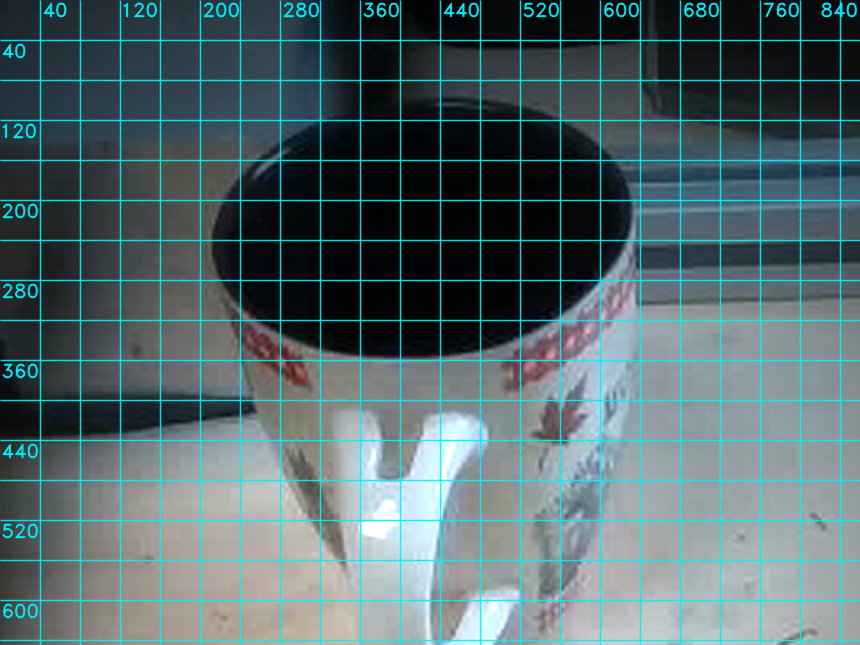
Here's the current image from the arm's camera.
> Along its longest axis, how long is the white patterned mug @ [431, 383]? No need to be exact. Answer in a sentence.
I make the white patterned mug @ [431, 383] about 12 cm.
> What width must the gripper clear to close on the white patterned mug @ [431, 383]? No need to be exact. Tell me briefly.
Probably around 8 cm.
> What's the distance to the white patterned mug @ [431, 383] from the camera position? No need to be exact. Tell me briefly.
Depth: 36 cm.
